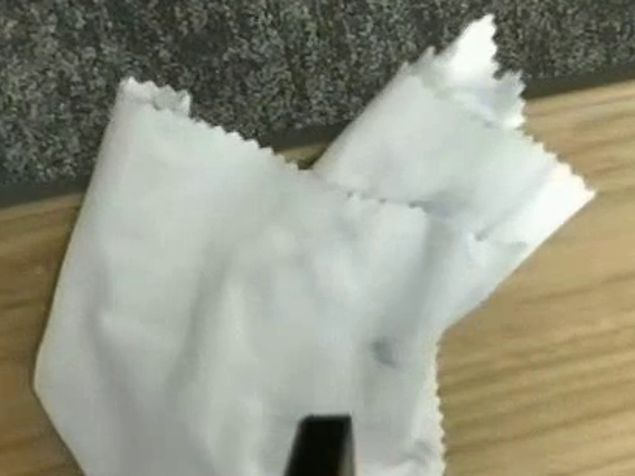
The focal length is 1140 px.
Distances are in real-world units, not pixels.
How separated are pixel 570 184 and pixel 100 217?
0.348ft

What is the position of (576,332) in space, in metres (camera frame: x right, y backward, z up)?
(0.063, -0.272, -0.023)

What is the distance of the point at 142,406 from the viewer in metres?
0.277

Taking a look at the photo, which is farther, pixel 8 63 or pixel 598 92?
pixel 8 63

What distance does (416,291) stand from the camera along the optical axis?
0.855ft

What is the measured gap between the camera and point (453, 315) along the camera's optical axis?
26.2 centimetres

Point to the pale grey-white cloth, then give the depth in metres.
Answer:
[229,319], 0.268 metres

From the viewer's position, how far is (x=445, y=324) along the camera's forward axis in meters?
0.264

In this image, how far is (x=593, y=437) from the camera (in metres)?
0.280

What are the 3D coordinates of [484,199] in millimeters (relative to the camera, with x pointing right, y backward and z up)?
(38, -254, 9)

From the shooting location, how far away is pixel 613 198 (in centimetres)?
26.1

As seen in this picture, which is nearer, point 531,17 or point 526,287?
point 526,287

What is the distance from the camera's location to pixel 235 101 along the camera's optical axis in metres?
0.997

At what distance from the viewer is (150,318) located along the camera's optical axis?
0.272 metres

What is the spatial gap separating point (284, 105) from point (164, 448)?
0.734m

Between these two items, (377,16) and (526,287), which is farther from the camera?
(377,16)

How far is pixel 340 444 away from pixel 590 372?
14.5cm

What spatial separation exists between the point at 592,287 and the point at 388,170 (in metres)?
0.057
